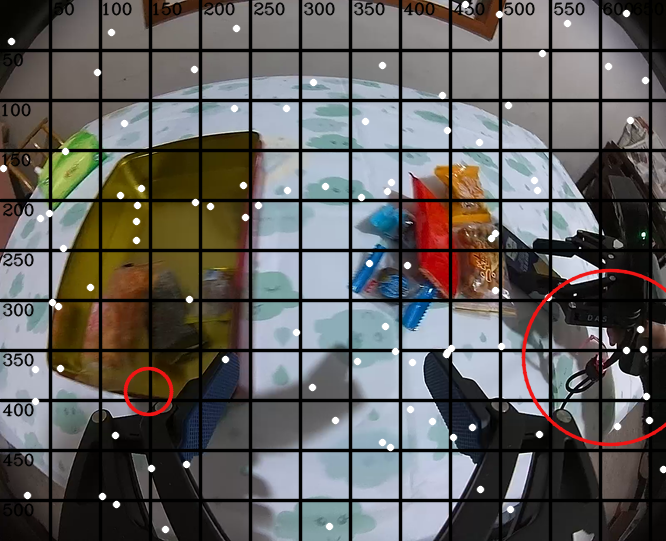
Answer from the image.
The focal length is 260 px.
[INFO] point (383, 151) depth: 29.2cm.
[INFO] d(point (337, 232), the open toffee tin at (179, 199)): 17.3cm.
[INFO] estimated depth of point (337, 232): 22.7cm.
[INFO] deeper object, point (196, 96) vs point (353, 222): Point (196, 96).
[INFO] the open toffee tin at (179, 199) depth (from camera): 22.8cm.
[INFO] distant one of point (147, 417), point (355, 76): Point (355, 76).
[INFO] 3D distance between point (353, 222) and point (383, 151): 13.4cm.
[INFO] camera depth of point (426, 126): 34.7cm.
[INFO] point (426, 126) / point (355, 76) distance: 86.4cm.
